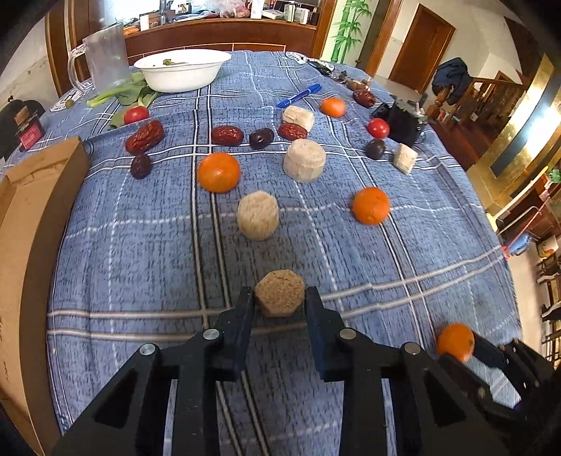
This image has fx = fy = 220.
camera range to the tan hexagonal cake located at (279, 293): 11.5 cm
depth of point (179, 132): 19.9 cm
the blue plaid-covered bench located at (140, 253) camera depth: 13.0 cm
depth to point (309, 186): 18.5 cm
